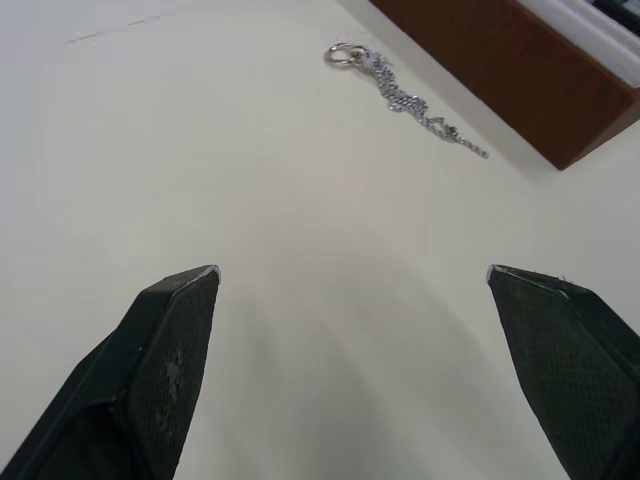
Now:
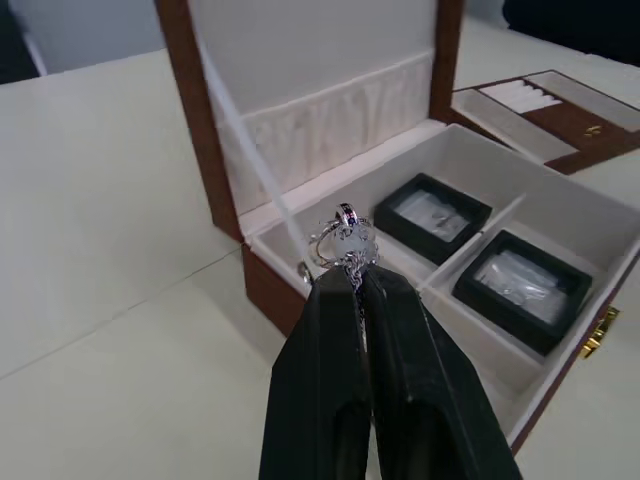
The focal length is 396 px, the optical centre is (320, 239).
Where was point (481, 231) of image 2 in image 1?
out of view
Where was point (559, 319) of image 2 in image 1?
out of view
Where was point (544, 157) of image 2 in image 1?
out of view
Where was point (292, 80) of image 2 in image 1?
out of view
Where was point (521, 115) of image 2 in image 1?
out of view
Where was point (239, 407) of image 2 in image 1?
[363, 76]
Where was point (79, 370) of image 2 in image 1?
[208, 30]
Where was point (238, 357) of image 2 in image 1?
[359, 43]
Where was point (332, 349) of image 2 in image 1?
on the gripper
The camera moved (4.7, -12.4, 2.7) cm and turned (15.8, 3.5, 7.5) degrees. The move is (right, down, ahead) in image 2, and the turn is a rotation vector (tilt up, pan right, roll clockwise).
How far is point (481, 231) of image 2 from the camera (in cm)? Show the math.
Same point in image 1: out of view, so can't triangulate
Depth by eye ≈ 28.7 cm
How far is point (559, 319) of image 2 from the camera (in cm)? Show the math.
Same point in image 1: out of view, so can't triangulate
Depth by eye ≈ 24.6 cm
